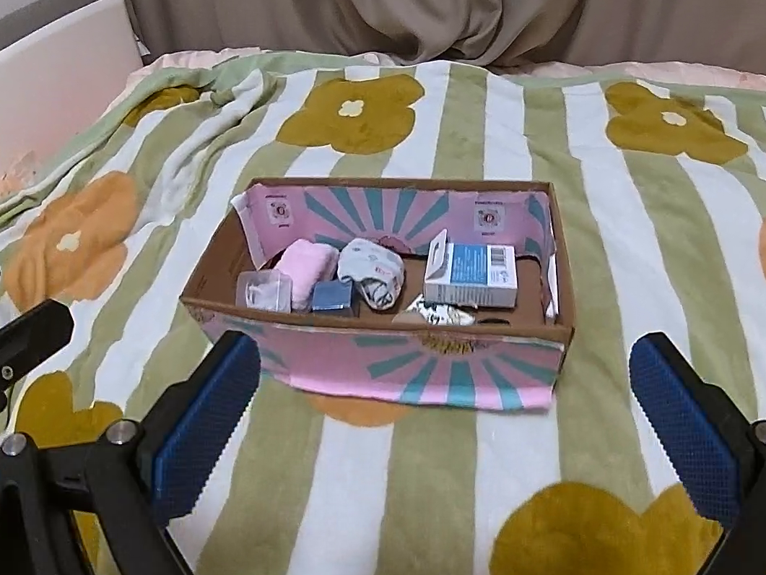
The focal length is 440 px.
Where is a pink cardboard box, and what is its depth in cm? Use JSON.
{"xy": [506, 362], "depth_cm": 30.5}
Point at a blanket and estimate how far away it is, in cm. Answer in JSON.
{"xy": [759, 228], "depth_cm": 44.0}
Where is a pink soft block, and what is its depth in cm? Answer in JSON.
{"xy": [305, 261], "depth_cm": 43.2}
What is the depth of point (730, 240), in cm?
43.6
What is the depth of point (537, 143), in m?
0.628
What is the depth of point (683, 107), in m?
0.689
